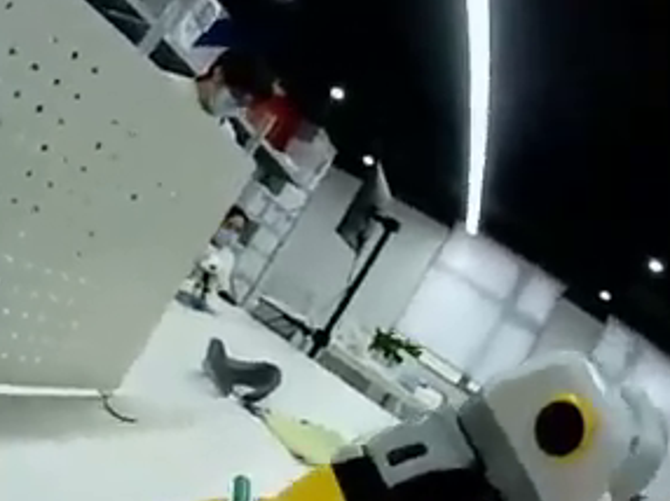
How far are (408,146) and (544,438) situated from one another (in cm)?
533.2

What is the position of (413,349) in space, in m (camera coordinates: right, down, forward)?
(0.701, 0.851, 4.233)

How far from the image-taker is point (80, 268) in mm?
451

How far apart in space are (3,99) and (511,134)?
4227 millimetres

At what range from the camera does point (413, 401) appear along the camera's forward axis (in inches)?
134.07

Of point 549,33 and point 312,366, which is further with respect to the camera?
point 549,33

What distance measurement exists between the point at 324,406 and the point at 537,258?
5195 mm

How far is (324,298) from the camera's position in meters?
5.590

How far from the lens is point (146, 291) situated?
1.852 ft

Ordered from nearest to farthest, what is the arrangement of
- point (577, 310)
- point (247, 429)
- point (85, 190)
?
1. point (85, 190)
2. point (247, 429)
3. point (577, 310)

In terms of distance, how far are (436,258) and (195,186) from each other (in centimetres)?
582.6

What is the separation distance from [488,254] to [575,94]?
10.446 feet

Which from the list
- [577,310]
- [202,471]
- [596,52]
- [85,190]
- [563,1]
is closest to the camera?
[85,190]

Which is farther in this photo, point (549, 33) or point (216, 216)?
point (549, 33)

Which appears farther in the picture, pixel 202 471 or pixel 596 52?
pixel 596 52

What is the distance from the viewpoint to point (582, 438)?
0.550ft

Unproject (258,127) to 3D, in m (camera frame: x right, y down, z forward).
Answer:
(-0.597, -1.003, 3.918)

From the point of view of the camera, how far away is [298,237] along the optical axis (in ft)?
19.189

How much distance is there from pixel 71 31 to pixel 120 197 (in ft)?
0.602

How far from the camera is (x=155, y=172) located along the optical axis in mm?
482

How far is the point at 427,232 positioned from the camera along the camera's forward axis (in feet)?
20.713

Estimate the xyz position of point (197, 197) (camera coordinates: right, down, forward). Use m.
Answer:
(-0.159, -0.063, 0.564)

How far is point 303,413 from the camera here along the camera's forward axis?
1.145 metres
